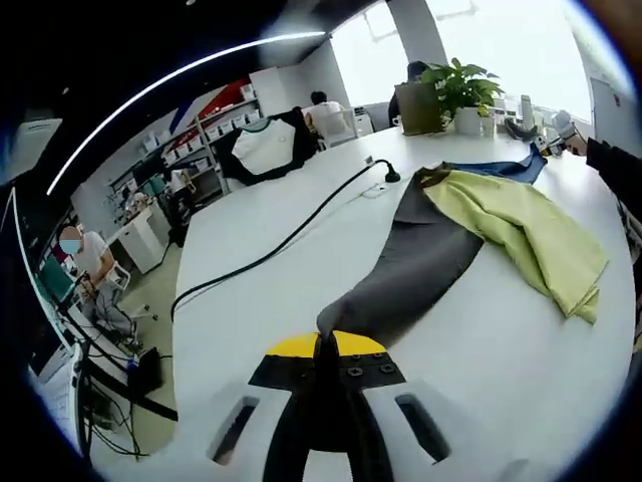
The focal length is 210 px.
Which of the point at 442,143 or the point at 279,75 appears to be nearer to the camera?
the point at 442,143

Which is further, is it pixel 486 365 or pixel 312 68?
pixel 312 68

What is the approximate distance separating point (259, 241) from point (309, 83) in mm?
5282

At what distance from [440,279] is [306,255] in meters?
0.197

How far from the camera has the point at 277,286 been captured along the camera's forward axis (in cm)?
28.2

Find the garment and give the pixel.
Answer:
(512, 226)

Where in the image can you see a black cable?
(282,244)

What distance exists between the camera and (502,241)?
208 mm

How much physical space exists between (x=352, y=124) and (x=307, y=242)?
2.593m

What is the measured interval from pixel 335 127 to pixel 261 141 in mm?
1871

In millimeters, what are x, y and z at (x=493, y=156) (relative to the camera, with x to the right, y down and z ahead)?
(502, -250, 457)

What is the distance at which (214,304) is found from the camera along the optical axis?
28.4 centimetres

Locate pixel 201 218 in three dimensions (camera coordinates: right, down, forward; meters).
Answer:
(-0.473, -0.076, 0.687)

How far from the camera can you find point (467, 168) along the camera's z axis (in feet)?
1.322

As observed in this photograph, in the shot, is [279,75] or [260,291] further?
[279,75]

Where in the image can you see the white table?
(300, 291)

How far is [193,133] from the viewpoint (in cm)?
358.3

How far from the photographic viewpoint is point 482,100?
1.844 ft

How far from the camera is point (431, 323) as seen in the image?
17.5 centimetres

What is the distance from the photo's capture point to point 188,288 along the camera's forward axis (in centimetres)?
33.6
